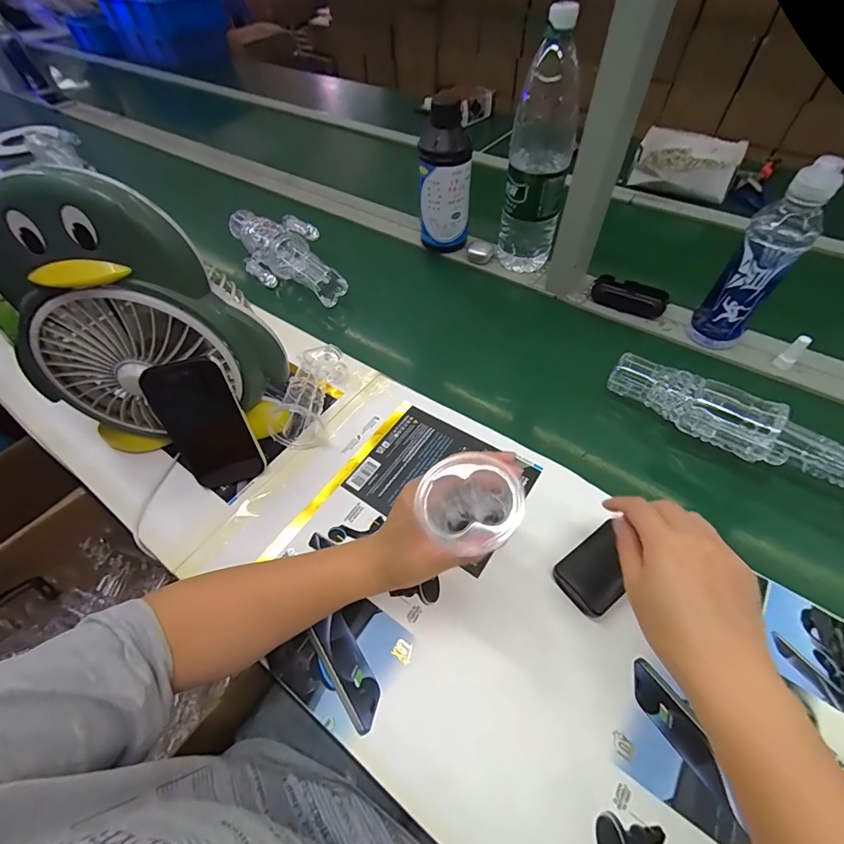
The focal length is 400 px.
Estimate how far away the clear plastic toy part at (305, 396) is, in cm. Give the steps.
Endpoints: (328, 344), (294, 447)
Actual size: about 13.8 cm
Size in pixels = sqrt((328 - 294)^2 + (447 - 344)^2) = 108 px
Distance = focal length * actual size / size in pixels = 400 * 13.8 / 108 = 51.1 cm
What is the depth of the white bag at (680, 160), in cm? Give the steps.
Endpoints: (635, 152), (735, 172)
Actual size: about 21.8 cm
Size in pixels = sqrt((735 - 635)^2 + (172 - 152)^2) = 102 px
Distance = focal length * actual size / size in pixels = 400 * 21.8 / 102 = 85.5 cm
